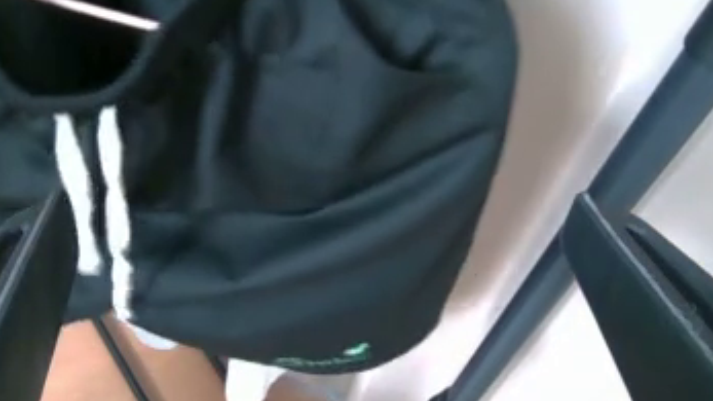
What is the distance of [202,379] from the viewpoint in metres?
1.25

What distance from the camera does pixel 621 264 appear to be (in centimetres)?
13.1

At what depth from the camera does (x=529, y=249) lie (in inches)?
25.77

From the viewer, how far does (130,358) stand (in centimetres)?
126.0

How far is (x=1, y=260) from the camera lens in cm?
11.7
